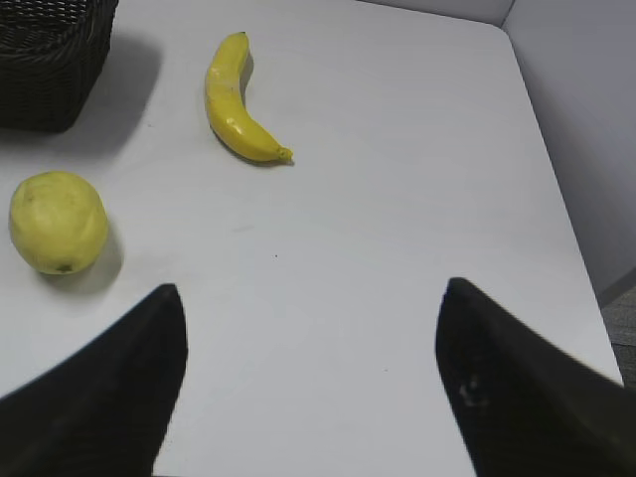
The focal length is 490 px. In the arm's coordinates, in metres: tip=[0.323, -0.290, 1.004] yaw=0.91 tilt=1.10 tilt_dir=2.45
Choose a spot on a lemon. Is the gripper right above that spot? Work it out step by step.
Lemon: pixel (58, 221)
Where the gripper would land: below the picture
Offset right in the picture ~ -0.162 m
Offset up in the picture ~ 0.156 m
Picture right, in the arm's axes = (cos(yaw), sin(yaw)) = (cos(0.91), sin(0.91)) = (0.614, 0.790)
Picture up, in the arm's axes = (-sin(yaw), cos(yaw)) = (-0.790, 0.614)
Move = offset right * picture right + offset up * picture up = -0.162 * (0.614, 0.790) + 0.156 * (-0.790, 0.614) = (-0.223, -0.032) m
Target = tip + move = (0.323, -0.290) + (-0.223, -0.032) = (0.100, -0.322) m
Distance to move = sqrt((-0.223)**2 + (-0.032)**2) = 0.225 m
Lined up (within 0.02 m)? 0.225 >= 0.02, so no
